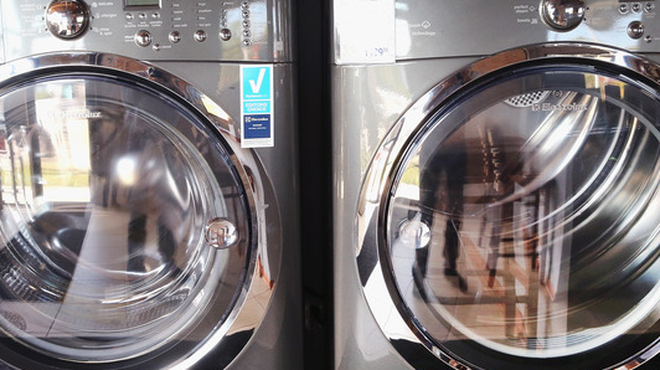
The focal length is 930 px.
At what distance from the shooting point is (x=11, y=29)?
139 centimetres

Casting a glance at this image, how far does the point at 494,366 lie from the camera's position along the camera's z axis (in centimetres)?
154

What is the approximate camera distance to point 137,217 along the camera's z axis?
1.51 metres

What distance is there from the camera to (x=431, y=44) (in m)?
1.42

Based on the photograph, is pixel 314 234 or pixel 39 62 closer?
pixel 39 62

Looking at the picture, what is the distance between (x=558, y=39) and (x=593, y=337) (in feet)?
1.65

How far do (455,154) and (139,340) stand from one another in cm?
60

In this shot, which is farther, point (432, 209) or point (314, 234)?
point (314, 234)

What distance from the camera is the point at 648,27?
1.43 meters

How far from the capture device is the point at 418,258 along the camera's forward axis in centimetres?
149

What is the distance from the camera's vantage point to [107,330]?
5.02 ft

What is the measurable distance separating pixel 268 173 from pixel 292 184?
0.05 m

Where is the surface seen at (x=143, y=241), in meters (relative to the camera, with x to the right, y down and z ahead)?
(-0.31, 0.09, 1.53)

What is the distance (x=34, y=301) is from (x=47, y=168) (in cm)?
23

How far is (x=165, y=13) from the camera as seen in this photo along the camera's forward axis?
140 cm

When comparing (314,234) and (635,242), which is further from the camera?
(314,234)

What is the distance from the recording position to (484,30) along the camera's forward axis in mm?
1420

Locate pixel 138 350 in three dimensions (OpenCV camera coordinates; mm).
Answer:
(-315, 272, 1518)

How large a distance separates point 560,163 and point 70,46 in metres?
0.79

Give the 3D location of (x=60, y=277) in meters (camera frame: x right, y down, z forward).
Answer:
(-0.45, 0.15, 1.54)

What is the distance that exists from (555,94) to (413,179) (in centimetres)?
26
